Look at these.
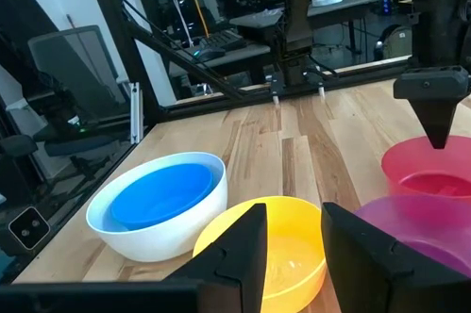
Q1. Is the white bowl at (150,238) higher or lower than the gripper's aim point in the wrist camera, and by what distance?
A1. 12 cm down

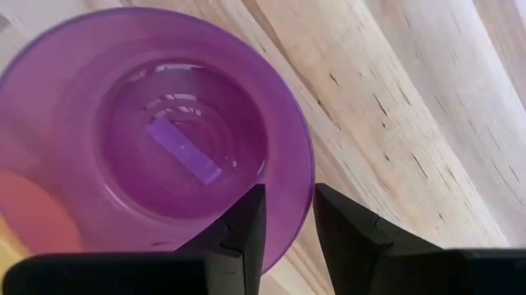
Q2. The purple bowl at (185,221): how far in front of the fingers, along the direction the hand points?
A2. 4 cm

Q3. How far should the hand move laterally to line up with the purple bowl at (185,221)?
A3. 6 cm left

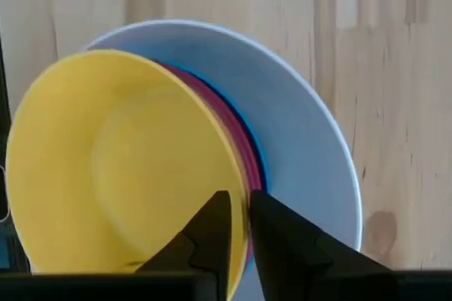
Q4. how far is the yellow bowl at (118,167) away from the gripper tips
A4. 7 cm

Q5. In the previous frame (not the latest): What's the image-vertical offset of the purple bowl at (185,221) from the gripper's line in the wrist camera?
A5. 4 cm down

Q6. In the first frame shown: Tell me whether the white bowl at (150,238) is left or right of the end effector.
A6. Left

